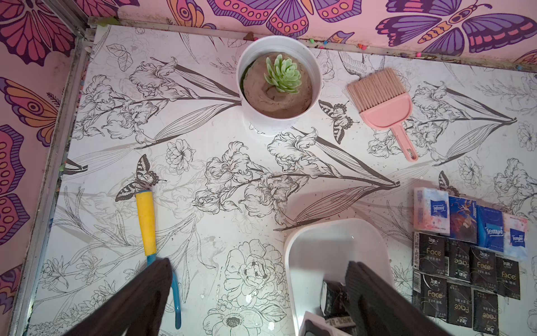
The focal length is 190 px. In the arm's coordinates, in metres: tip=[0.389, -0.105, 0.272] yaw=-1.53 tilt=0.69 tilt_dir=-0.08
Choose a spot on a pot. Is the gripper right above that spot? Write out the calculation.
Pot: pixel (279, 87)
Where the gripper would land: (248, 226)
Offset right in the picture ≈ 0.040 m
Offset up in the picture ≈ 0.191 m
Picture right, in the arm's axes = (cos(yaw), sin(yaw)) = (cos(-1.53), sin(-1.53)) = (0.041, -0.999)
Picture up, in the arm's axes = (-sin(yaw), cos(yaw)) = (0.999, 0.041)
Move = offset right · picture right + offset up · picture up = 0.040 · (0.041, -0.999) + 0.191 · (0.999, 0.041) = (0.192, -0.032) m
Goal = tip + move = (0.389, -0.105) + (0.192, -0.032) = (0.581, -0.137) m
Distance to move = √(0.192² + (-0.032)²) = 0.195 m
Lined up (within 0.02 m)? 0.195 ≥ 0.02, so no
